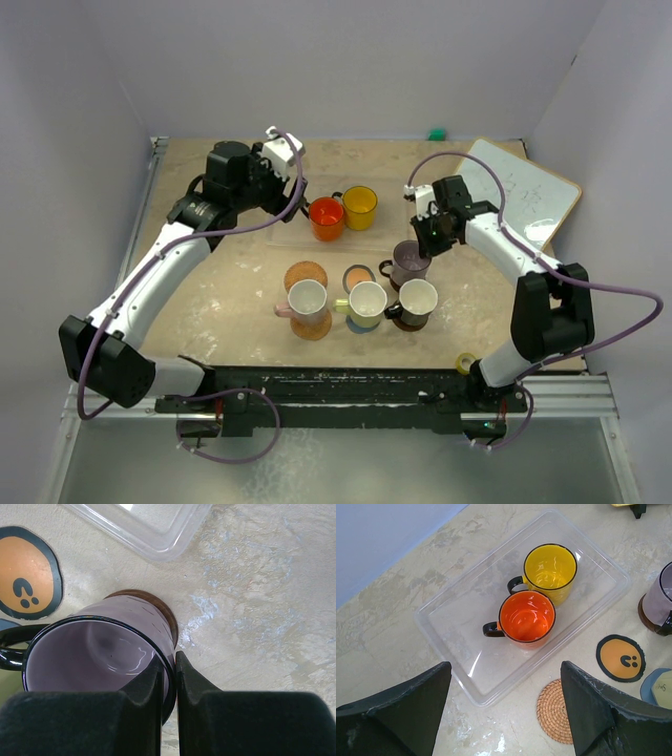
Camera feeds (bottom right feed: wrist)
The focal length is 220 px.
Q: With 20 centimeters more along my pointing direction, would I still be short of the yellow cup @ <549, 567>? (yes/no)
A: Yes
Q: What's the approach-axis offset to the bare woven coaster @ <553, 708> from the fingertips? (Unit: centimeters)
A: 7.2
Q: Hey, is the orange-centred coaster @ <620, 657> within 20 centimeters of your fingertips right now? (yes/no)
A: No
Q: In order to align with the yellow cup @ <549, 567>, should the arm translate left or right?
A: right
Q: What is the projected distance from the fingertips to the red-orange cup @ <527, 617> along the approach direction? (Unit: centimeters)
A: 21.3
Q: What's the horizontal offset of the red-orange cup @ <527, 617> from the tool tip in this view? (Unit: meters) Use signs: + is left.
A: -0.028
